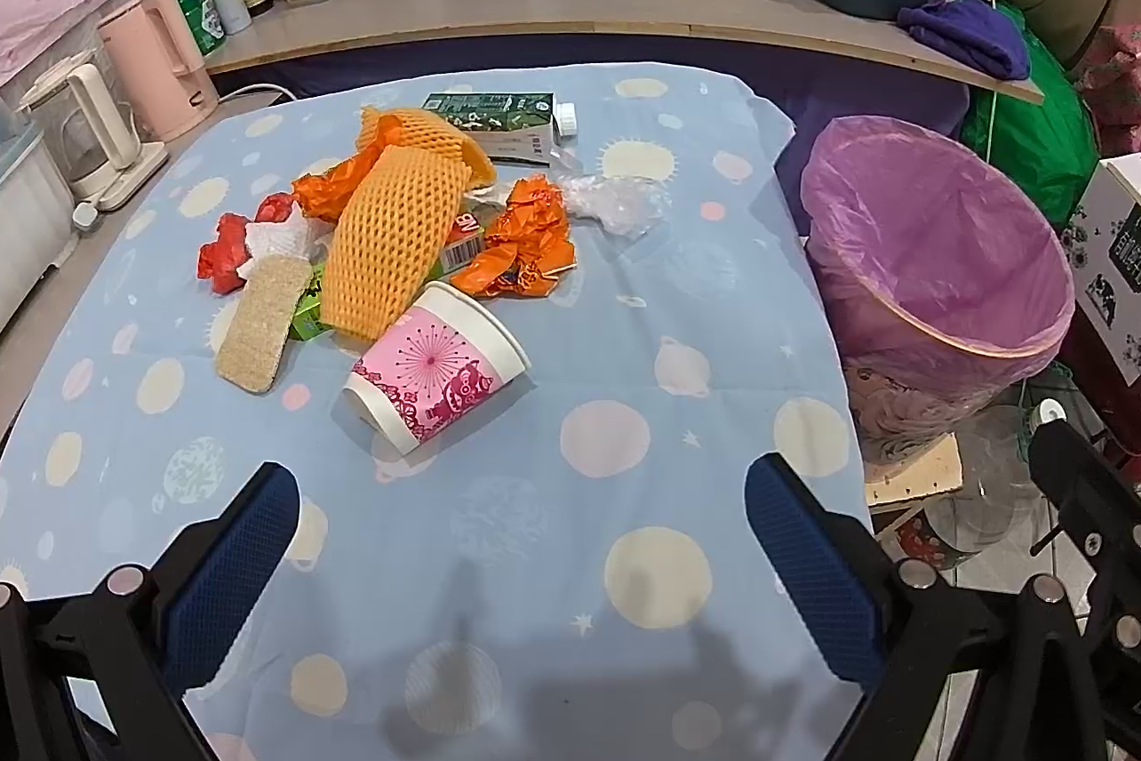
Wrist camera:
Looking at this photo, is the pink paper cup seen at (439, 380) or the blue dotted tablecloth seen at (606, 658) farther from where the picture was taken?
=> pink paper cup
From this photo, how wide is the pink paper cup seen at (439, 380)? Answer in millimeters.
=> 86
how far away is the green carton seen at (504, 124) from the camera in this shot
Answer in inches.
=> 16.8
